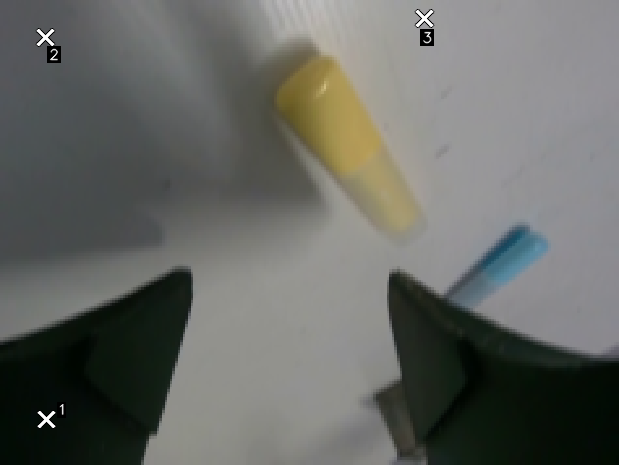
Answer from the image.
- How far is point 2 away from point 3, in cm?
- 11.6 cm
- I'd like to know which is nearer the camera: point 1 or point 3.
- point 1
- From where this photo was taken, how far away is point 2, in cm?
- 9.9 cm
